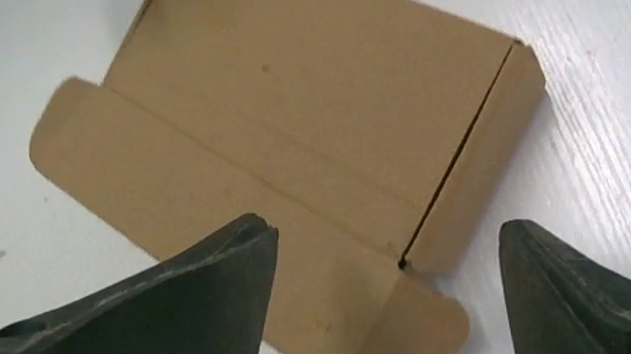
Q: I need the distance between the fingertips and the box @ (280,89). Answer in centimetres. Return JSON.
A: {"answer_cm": 10.6}
